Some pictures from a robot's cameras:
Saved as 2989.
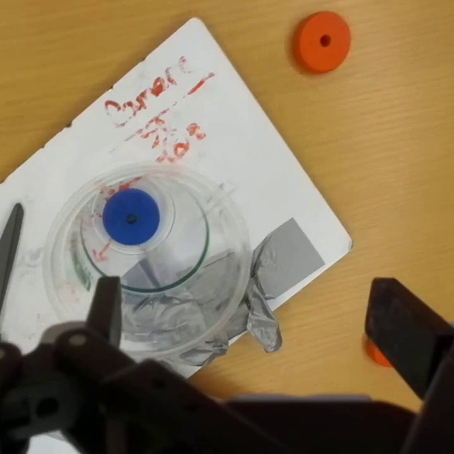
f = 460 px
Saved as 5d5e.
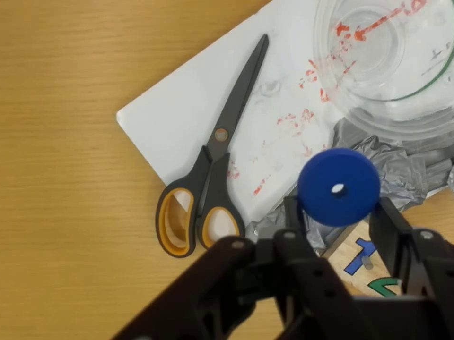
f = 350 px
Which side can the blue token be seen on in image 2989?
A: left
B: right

A

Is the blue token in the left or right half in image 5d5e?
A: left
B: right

B

